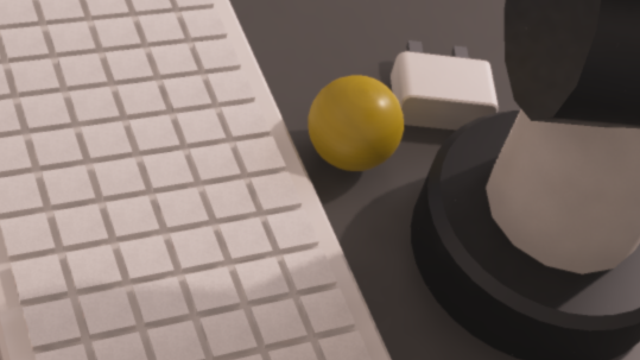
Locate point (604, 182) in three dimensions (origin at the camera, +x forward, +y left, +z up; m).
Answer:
(0.395, -0.098, -0.001)

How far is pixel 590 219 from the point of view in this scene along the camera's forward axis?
16.15 inches

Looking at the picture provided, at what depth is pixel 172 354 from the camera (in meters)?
0.400

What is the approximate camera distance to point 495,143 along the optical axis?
469 mm

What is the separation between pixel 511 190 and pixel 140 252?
138mm

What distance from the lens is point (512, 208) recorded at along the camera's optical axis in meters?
0.431

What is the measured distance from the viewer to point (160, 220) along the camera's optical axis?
43.9cm

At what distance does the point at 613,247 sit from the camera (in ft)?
1.395

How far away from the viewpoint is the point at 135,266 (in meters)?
0.420

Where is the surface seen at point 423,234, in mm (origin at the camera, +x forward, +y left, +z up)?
(453, -41, -21)

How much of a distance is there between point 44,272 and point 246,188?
0.084m

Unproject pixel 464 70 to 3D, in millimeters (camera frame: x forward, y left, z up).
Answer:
(516, -65, 49)

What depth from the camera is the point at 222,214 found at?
442 mm

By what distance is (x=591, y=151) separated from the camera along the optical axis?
0.388m

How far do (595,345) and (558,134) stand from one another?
8.9 cm
